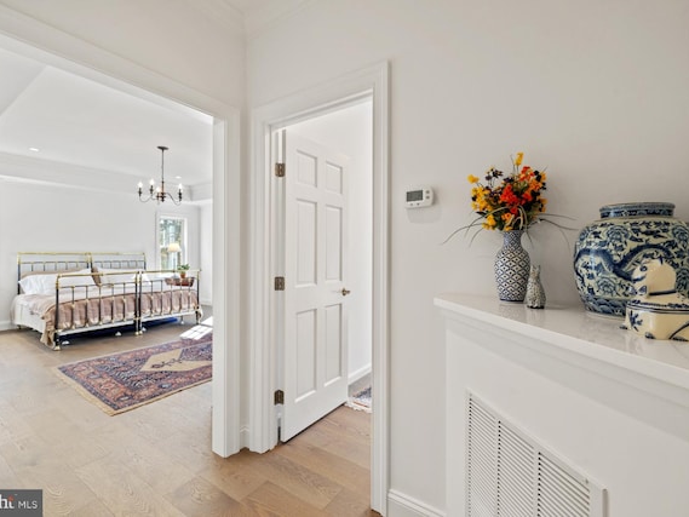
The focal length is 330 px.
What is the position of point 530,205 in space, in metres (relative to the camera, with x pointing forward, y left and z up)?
(1.15, -0.66, 0.19)

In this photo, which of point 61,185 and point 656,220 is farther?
point 61,185

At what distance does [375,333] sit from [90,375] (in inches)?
136

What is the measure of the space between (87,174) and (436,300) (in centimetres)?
693

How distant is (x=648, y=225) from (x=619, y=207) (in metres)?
0.09

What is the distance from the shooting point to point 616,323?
30.8 inches

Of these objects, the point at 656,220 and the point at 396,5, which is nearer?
the point at 656,220

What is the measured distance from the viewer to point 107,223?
667 centimetres

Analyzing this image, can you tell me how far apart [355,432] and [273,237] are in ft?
4.96

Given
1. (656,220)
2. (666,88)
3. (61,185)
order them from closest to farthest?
1. (656,220)
2. (666,88)
3. (61,185)

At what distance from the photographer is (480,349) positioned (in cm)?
103

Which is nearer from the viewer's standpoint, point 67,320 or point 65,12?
point 65,12

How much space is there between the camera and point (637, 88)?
3.41 feet

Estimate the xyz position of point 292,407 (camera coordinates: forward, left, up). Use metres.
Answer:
(2.26, 0.36, -1.03)

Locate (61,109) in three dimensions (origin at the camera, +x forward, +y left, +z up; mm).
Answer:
(3486, 3006, 1580)

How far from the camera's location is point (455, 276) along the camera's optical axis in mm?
1419

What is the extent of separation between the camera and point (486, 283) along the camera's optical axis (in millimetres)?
1337

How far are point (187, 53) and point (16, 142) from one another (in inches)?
174

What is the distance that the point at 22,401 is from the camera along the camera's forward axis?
2.84 m

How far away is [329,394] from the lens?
2.64 m

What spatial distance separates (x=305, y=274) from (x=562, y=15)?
188cm

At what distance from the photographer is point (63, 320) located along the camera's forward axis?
4469 millimetres

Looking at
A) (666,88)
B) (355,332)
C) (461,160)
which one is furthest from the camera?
(355,332)
